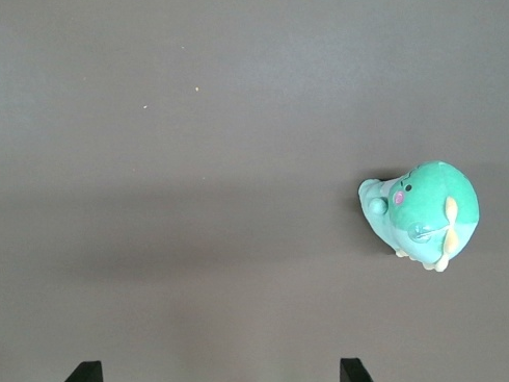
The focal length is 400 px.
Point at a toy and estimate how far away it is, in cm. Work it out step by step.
Position in the image: (423, 212)
Opposite edges: (410, 171), (439, 271)
Size in pixels = √((439 − 410)² + (271 − 171)²) = 104 px
Real size ≈ 12.7 cm
Depth = focal length × real size ÷ size in pixels = 400 × 12.7 ÷ 104 = 48.8 cm
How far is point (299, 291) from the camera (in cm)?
67.6
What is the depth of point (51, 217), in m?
0.652
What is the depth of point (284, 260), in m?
0.663
